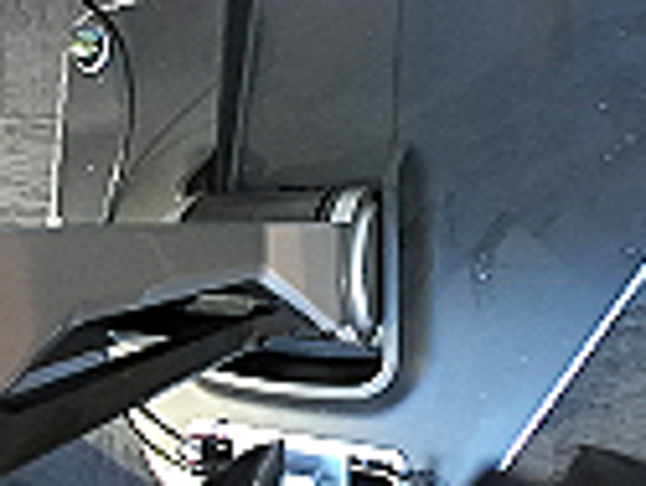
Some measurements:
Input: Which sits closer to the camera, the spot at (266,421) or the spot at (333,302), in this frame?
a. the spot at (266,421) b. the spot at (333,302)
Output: b.
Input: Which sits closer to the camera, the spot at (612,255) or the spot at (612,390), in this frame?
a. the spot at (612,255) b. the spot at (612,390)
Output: a.
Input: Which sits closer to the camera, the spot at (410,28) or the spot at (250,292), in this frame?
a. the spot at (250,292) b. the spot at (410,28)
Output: a.
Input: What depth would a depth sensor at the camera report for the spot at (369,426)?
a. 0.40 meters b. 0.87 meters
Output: a.
